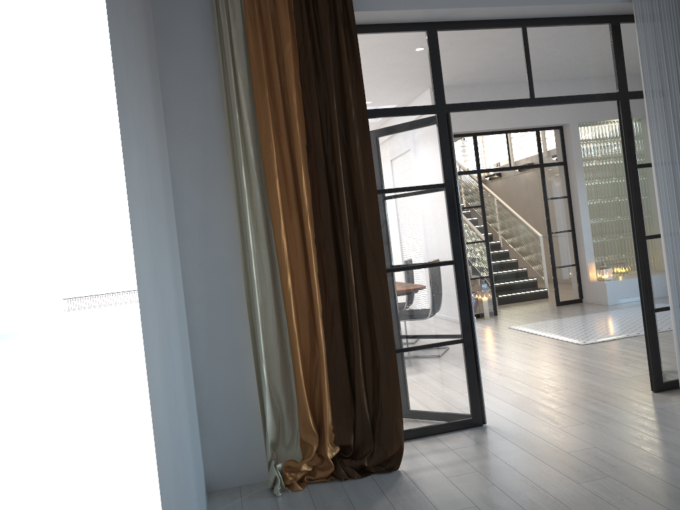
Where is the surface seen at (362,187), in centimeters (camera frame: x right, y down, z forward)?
(13, -30, 340)

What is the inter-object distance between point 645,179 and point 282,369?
2907 mm

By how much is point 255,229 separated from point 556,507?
2063 millimetres

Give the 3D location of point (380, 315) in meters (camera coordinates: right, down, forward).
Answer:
(0.23, 0.43, 3.36)

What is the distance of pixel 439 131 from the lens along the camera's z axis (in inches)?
154

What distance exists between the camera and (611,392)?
429 centimetres

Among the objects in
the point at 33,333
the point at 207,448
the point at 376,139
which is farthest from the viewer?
the point at 33,333

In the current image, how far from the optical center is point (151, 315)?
1.73m

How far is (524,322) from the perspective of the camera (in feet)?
25.5

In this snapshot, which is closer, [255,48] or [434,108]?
[255,48]

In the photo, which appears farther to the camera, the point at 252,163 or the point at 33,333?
the point at 33,333

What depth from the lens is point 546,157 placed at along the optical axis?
8.90 meters

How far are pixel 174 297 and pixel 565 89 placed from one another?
303 cm

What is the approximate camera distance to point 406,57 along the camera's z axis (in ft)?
12.7

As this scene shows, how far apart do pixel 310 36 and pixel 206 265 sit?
4.82 ft

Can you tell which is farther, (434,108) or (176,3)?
(434,108)

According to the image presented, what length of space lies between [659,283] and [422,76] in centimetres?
225

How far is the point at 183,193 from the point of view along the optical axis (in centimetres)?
335

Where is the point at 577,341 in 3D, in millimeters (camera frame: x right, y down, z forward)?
(2461, 1058, 6102)

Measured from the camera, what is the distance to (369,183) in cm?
341

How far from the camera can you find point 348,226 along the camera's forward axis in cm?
338

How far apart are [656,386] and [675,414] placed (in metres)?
0.50

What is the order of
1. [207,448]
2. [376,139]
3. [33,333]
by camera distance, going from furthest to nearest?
[33,333], [376,139], [207,448]
